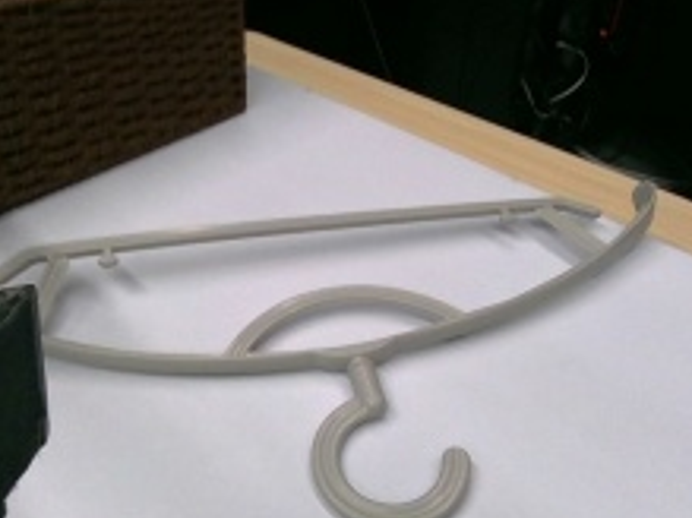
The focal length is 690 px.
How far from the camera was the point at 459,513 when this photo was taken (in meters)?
0.28

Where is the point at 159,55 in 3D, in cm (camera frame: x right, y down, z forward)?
(-12.6, -13.7, 45.5)

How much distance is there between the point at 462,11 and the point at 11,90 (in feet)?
4.08

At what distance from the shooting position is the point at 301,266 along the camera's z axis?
0.39m

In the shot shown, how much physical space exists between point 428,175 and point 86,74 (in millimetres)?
232

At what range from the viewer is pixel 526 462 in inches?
11.59

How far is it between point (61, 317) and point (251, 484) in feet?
0.48

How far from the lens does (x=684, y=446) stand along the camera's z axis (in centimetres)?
30.3

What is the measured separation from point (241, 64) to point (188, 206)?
0.454 feet

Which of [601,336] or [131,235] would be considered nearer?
[601,336]

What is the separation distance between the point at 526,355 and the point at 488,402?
39 mm

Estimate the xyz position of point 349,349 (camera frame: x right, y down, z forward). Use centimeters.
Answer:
(0.1, 4.4, 33.5)

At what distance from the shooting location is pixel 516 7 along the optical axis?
1.41 m

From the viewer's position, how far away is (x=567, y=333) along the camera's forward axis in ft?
1.17

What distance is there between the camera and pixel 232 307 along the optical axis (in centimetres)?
36.5

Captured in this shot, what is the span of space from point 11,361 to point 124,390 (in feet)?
0.82

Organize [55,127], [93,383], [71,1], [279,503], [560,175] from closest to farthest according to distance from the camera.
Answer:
1. [279,503]
2. [93,383]
3. [71,1]
4. [55,127]
5. [560,175]

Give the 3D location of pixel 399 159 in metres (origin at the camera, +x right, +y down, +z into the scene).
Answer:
(0.037, -0.071, 0.490)

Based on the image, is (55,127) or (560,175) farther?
(560,175)

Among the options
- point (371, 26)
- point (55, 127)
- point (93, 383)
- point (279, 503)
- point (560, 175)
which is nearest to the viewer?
point (279, 503)

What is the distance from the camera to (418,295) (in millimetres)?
369

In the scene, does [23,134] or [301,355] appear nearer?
[301,355]

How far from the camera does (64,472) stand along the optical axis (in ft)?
0.92
